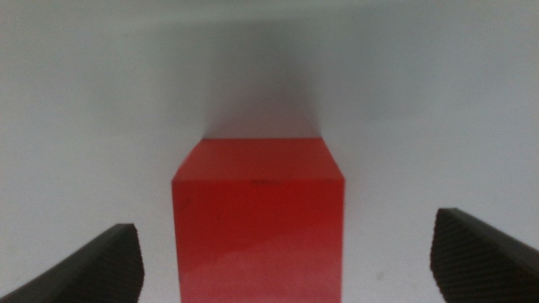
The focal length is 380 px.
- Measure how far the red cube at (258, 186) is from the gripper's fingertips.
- Roughly 2.3 centimeters.
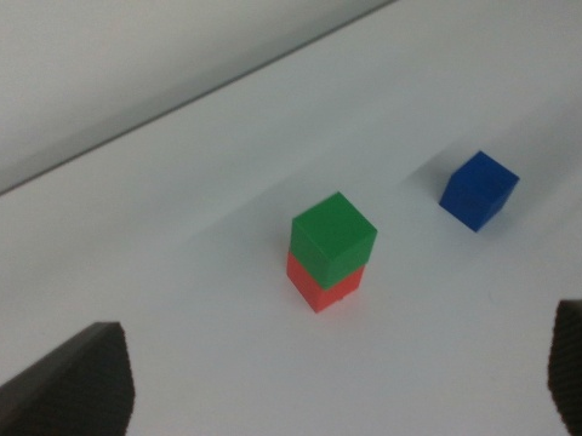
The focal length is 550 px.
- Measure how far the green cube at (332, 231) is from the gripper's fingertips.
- Roughly 31.9 centimeters.
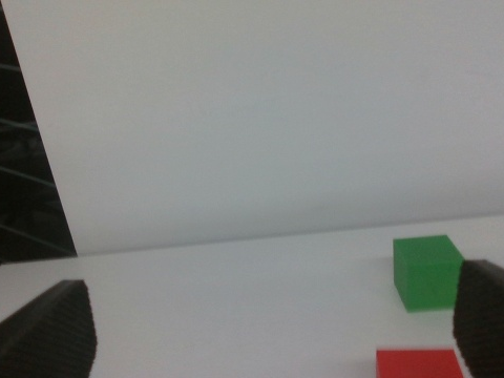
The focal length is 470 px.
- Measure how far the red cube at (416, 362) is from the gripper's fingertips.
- Roughly 24.9 centimeters.
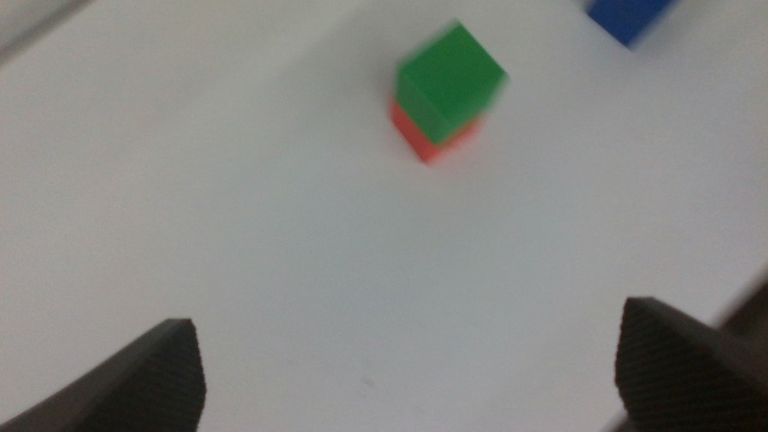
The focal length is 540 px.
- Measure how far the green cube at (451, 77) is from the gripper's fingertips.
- Roughly 26.0 centimeters.
